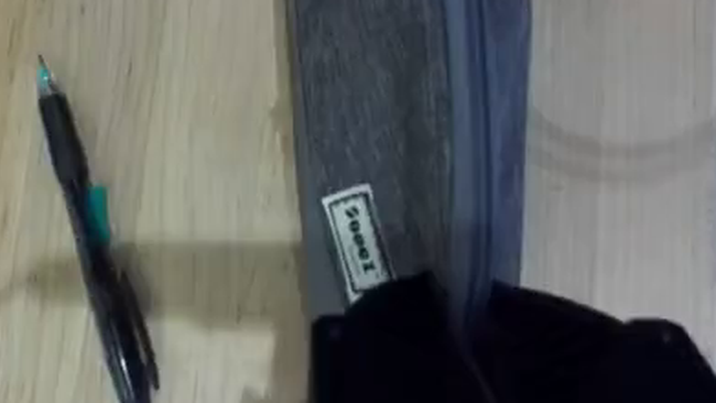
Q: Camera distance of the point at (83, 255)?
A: ~9.6 in
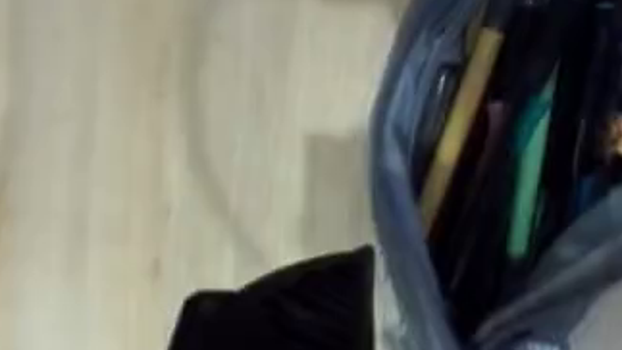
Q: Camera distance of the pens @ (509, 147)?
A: ~10.9 in
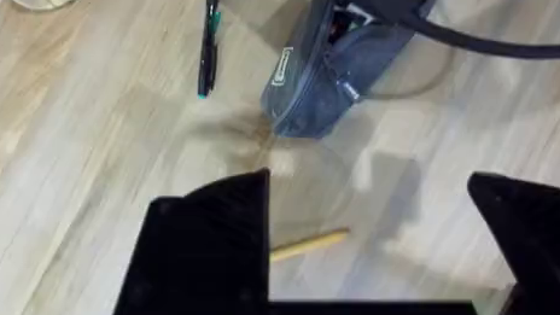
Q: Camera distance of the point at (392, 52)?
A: ~15.0 in
